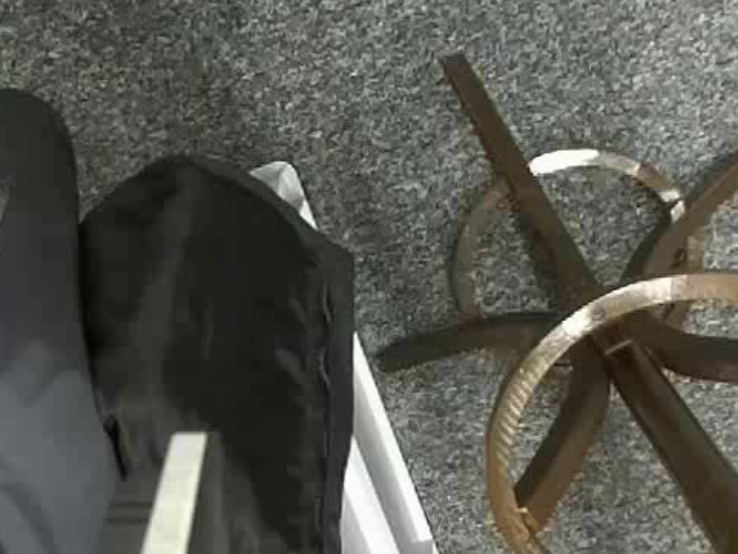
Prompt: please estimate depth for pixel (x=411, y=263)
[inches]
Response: Estimated at 51.4 in.

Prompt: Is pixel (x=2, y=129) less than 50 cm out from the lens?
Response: no

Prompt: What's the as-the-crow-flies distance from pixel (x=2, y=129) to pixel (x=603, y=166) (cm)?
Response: 70.8 cm or so.

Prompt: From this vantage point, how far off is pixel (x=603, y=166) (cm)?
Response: I'd say 121.3 cm.

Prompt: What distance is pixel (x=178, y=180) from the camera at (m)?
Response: I'd say 0.664 m.

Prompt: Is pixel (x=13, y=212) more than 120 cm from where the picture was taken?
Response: no

